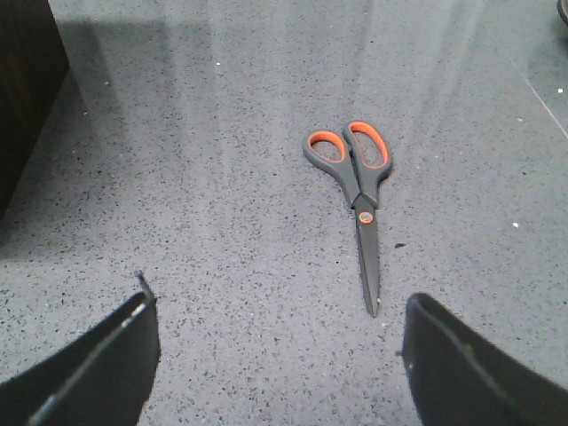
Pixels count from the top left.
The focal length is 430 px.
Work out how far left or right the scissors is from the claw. right: 6.5 cm
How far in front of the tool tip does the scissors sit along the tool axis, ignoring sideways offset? about 25.5 cm
